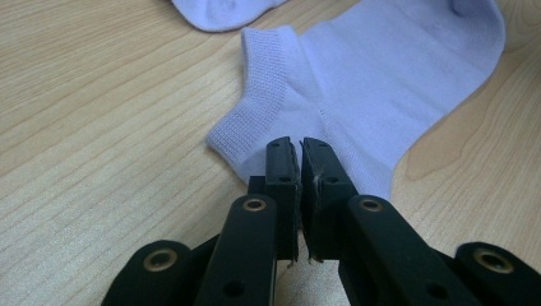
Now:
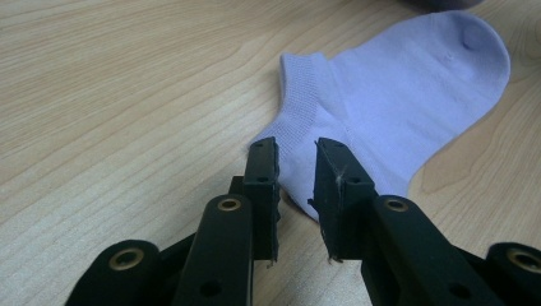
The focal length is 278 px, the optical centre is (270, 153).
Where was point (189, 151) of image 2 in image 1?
[135, 144]
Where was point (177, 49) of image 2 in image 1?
[125, 27]
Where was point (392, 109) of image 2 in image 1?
[373, 86]
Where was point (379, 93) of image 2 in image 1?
[358, 69]
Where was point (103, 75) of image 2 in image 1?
[35, 61]
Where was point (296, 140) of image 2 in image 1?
[260, 127]
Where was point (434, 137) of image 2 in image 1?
[421, 116]
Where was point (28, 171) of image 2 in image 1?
out of view
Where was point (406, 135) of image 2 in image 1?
[389, 116]
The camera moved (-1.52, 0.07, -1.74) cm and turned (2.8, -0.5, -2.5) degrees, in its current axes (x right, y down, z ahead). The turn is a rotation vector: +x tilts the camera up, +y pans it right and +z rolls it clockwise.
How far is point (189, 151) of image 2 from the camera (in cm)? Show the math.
Same point in image 1: (135, 144)
Lens distortion: small
Without the rotation = (135, 144) rotated by (-2.8, 0.5, 2.5) degrees = (138, 152)
Shift in x = 138 − 189 = -51 px
Pixels from centre = 138 − 270 = -132 px
Depth = (focal length × move right − pixels from centre × move ahead) ÷ shift = (278 × (-1.52) − (-132) × (-1.74)) ÷ (-51) = (-422.56 − 229.68) ÷ (-51) = -652.24 ÷ (-51) = 12.8 cm
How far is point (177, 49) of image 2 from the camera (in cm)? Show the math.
Same point in image 1: (125, 27)
Lens distortion: small
Without the rotation = (125, 27) rotated by (-2.8, 0.5, 2.5) degrees = (136, 38)
Shift in x = 136 − 177 = -41 px
Pixels from centre = 136 − 270 = -134 px
Depth = (focal length × move right − pixels from centre × move ahead) ÷ shift = (278 × (-1.52) − (-134) × (-1.74)) ÷ (-41) = (-422.56 − 233.16) ÷ (-41) = -655.72 ÷ (-41) = 16.0 cm
